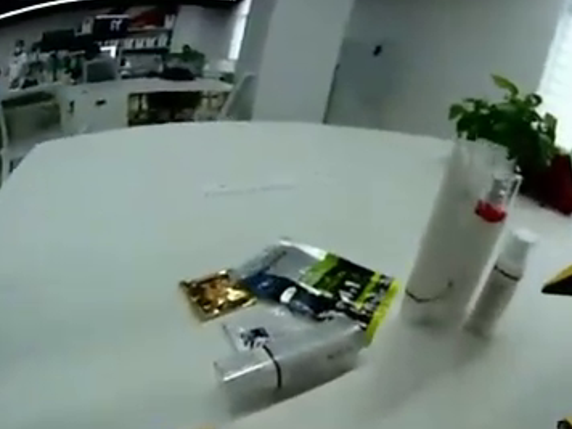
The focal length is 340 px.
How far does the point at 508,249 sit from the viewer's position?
26.1 centimetres

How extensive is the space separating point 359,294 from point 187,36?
6.110 m

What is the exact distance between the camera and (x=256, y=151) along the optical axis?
32.06 inches

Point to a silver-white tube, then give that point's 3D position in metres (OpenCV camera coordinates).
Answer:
[280, 360], at (-0.007, 0.103, 0.228)

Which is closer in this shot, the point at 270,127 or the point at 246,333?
the point at 246,333

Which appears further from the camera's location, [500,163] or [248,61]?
[248,61]

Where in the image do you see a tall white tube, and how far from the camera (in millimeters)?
(441,248), 274 millimeters

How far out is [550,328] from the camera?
12.20 inches

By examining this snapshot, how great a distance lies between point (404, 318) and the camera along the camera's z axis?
317 mm

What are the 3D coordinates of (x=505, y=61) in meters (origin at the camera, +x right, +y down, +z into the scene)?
(1.635, -1.336, 2.145)

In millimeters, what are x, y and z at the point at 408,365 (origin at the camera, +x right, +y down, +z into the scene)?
(103, 131, 260)

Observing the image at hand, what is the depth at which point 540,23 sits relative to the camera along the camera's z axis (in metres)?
1.816

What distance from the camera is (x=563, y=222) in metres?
0.730

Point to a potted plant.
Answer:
(510, 127)

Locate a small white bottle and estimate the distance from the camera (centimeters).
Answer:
[502,281], 26.3 centimeters

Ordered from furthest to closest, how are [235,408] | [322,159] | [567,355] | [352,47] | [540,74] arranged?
[352,47], [540,74], [322,159], [567,355], [235,408]

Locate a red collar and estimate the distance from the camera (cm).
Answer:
(490, 208), 27.8 cm

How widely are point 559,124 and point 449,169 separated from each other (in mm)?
2477

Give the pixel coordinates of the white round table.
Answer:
(68, 368)

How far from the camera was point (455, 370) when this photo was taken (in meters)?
0.255

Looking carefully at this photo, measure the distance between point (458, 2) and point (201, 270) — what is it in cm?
330.9

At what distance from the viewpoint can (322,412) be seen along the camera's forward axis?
217 millimetres

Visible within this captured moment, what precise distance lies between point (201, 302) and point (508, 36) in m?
2.973
